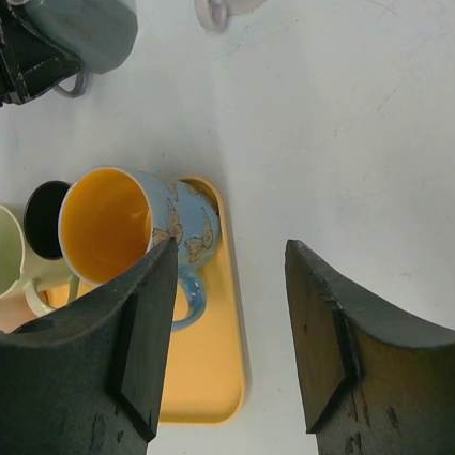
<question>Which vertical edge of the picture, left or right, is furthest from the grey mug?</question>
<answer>right</answer>
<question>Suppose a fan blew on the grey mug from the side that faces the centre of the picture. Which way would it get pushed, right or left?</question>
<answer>left</answer>
